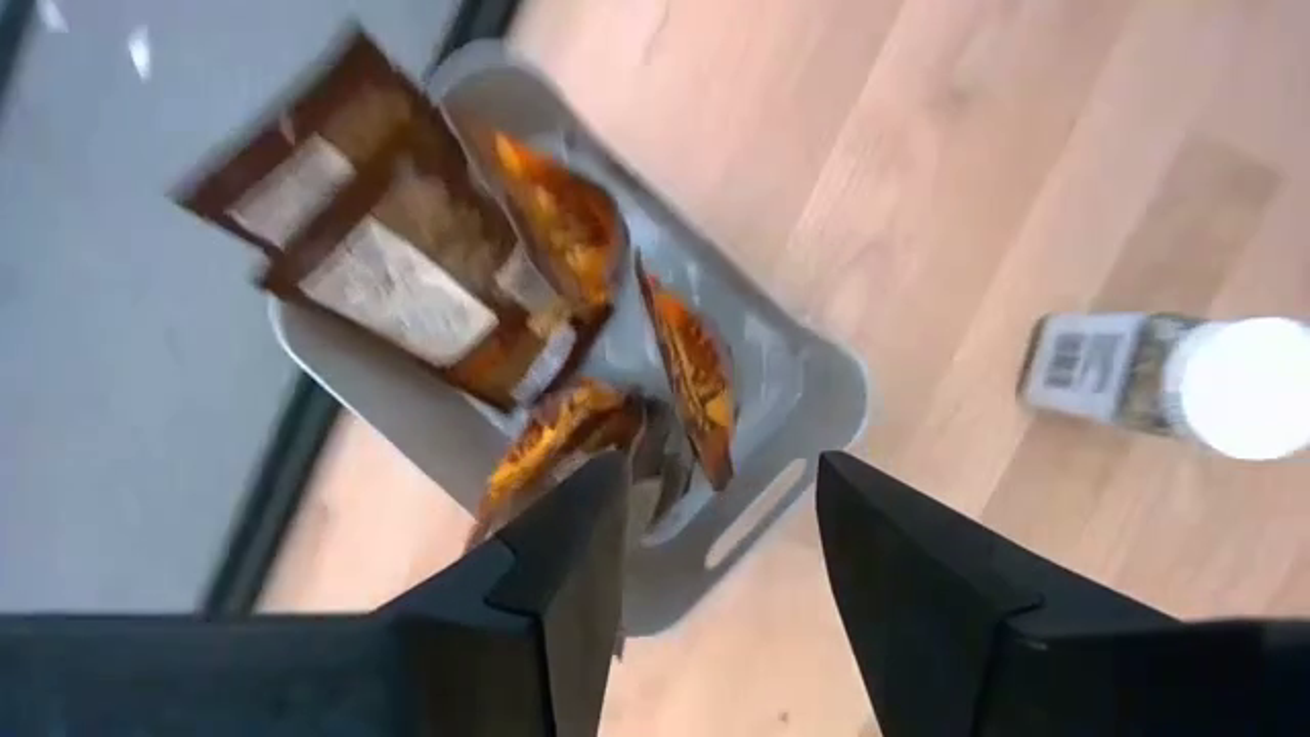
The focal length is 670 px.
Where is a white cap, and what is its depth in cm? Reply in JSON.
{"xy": [1239, 361], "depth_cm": 20.2}
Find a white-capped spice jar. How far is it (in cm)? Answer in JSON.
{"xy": [1167, 375], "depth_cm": 21.2}
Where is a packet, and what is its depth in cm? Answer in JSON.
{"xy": [692, 357], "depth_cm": 22.6}
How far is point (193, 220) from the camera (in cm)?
32.1
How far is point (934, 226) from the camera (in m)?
0.306
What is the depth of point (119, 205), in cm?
32.2
